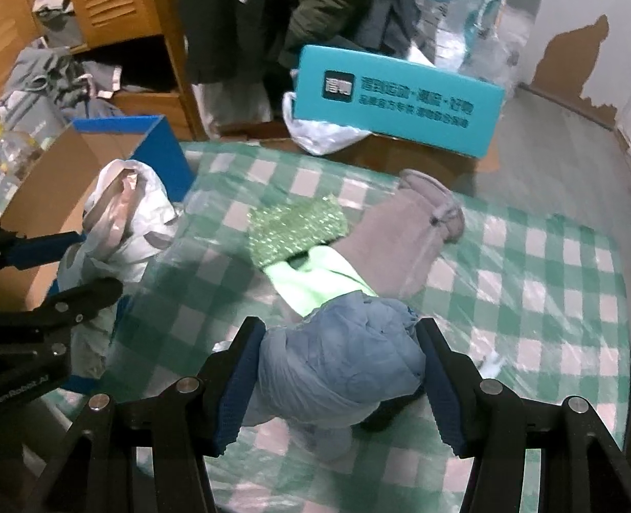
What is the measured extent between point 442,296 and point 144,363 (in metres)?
0.32

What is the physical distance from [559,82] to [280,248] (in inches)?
64.27

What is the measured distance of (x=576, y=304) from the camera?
0.919 ft

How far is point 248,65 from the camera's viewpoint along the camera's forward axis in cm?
54.0

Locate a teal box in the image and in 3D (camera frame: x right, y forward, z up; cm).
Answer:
[393,104], at (12.4, 45.8, 24.5)

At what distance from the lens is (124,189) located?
14.0cm

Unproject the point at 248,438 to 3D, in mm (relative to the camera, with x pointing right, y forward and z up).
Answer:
(-64, 249, -165)

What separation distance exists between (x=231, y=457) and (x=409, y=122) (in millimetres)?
518

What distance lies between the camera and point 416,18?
0.37 metres

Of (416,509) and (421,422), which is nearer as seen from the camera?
(416,509)

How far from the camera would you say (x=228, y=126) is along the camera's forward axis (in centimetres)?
82.0

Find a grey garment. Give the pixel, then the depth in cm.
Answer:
(404, 242), 29.6 cm

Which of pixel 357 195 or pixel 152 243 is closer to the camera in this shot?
pixel 152 243

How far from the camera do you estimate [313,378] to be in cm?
9.9

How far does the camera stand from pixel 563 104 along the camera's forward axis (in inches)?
42.92

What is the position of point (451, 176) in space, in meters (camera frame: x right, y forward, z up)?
(0.268, 0.568, 0.158)

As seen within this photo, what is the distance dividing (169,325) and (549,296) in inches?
16.72

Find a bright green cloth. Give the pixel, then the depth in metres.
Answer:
(322, 283), 0.280 metres

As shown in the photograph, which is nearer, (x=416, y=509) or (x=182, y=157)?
(x=416, y=509)

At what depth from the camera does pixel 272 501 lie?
20.9 centimetres
